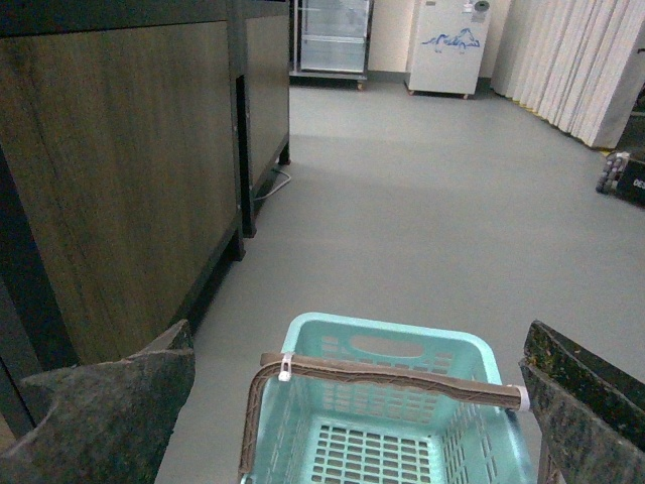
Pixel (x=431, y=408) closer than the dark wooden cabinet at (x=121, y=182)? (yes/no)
no

